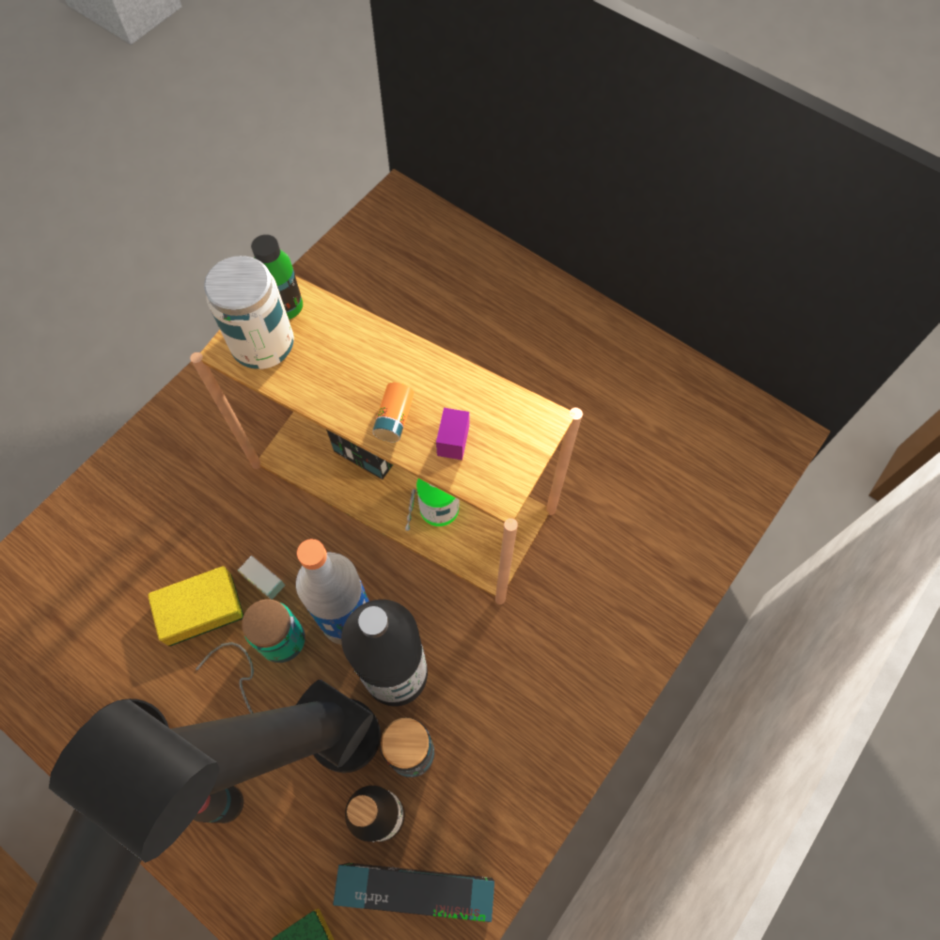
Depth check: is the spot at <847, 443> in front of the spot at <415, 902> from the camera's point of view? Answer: No
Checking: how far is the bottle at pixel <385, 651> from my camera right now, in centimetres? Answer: 88.8
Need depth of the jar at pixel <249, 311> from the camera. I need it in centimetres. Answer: 87.8
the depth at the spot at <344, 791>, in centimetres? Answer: 107.9
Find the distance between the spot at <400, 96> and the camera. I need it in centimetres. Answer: 134.5
